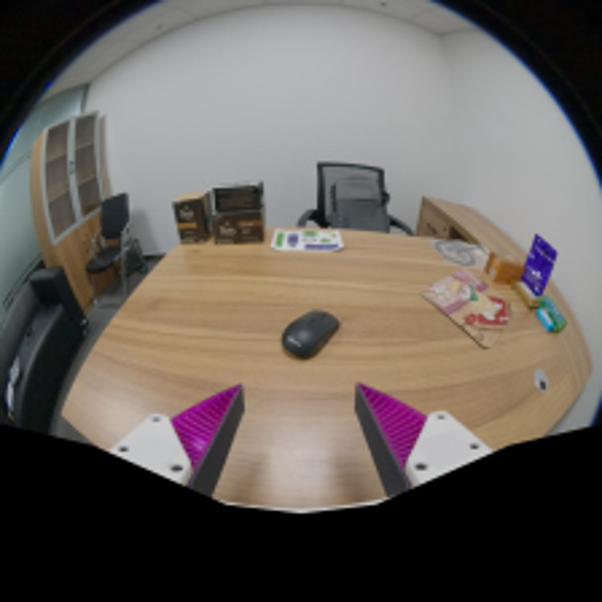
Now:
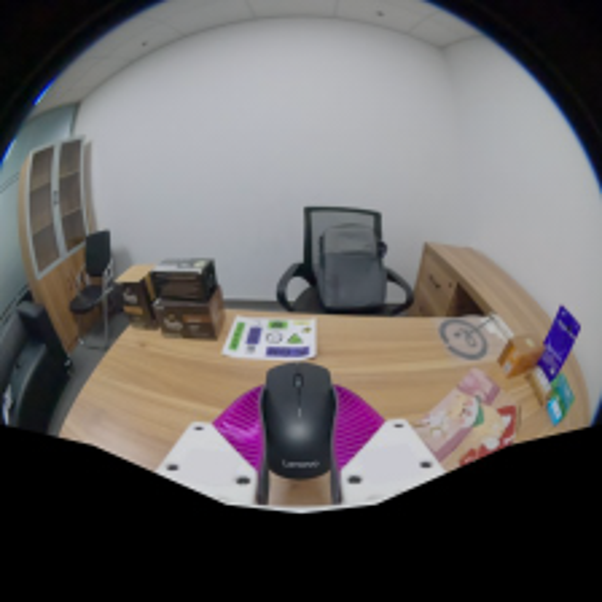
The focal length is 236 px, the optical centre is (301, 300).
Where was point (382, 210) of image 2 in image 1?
[385, 167]
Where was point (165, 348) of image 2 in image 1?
[218, 250]
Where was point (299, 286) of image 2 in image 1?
hidden
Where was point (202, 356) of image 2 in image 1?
[254, 251]
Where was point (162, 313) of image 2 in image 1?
[219, 221]
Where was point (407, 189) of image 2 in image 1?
[406, 152]
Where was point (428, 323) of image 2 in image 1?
[426, 241]
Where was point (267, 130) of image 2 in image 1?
[281, 99]
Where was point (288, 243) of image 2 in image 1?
[300, 196]
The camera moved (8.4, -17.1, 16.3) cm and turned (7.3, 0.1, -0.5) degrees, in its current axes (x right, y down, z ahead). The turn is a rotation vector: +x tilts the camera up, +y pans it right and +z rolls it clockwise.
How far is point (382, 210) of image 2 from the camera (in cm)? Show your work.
Same point in image 1: (385, 167)
Lens distortion: too large to triangulate
Estimated depth ~ 143.9 cm
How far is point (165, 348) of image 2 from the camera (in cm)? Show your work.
Same point in image 1: (218, 250)
Lens distortion: too large to triangulate
Estimated depth ~ 47.4 cm
